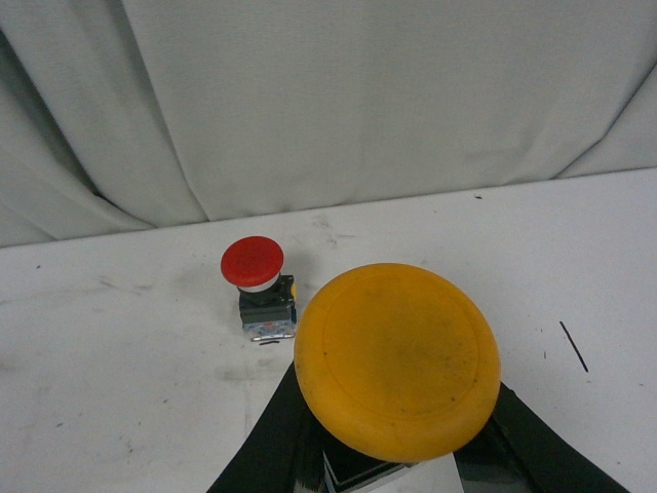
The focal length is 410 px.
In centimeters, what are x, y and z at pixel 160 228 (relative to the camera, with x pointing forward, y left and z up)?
(37.2, 15.4, 2.1)

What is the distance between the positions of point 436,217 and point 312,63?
0.568 ft

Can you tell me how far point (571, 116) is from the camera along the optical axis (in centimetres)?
31.3

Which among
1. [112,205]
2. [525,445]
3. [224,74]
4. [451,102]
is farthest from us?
[112,205]

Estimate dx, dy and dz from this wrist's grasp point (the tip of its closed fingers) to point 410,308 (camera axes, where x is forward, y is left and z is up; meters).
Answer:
(-0.026, -0.007, 0.012)

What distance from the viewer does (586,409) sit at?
0.25 meters

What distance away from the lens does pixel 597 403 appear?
9.83 inches

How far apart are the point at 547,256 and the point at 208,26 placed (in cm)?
29.1

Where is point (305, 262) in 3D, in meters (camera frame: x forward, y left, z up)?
(0.335, 0.020, -0.009)

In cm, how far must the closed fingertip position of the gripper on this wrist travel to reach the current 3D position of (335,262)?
23.3

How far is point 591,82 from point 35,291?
460mm

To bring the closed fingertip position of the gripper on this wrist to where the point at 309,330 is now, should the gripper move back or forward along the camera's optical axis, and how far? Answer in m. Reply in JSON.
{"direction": "back", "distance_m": 0.027}

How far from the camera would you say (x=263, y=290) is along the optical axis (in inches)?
9.76

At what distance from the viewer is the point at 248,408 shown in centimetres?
26.1

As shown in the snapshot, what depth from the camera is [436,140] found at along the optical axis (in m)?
0.32

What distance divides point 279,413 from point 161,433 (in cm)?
22.5

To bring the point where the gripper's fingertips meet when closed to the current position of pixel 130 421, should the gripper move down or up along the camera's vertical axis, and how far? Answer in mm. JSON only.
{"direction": "down", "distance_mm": 87}

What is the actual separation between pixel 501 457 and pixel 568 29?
281 mm

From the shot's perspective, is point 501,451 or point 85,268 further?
point 85,268

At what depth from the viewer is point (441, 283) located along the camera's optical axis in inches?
3.10

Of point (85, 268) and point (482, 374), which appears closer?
point (482, 374)

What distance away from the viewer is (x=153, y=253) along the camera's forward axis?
353 mm

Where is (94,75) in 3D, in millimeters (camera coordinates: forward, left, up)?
(239, 138, 104)

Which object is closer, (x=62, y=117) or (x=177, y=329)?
(x=62, y=117)

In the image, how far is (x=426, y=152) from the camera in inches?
12.84

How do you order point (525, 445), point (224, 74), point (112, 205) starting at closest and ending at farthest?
point (525, 445), point (224, 74), point (112, 205)

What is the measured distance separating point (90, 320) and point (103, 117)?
15.3 centimetres
